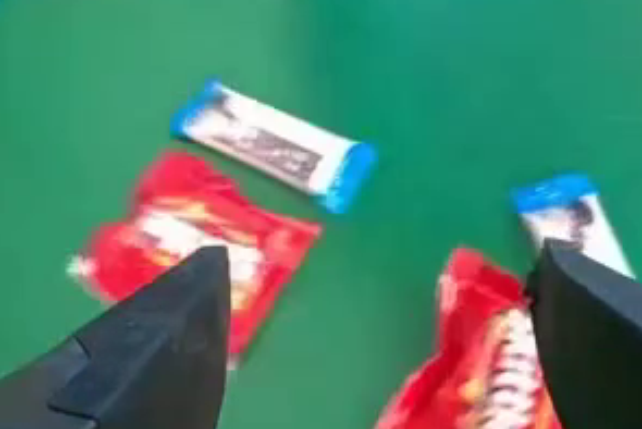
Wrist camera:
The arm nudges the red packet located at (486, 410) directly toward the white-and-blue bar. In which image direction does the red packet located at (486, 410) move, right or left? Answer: left
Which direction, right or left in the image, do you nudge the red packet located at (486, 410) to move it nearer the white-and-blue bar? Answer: left
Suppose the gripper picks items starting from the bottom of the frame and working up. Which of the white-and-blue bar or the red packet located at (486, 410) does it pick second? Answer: the white-and-blue bar
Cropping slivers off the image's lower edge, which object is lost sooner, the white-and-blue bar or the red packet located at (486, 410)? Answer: the red packet
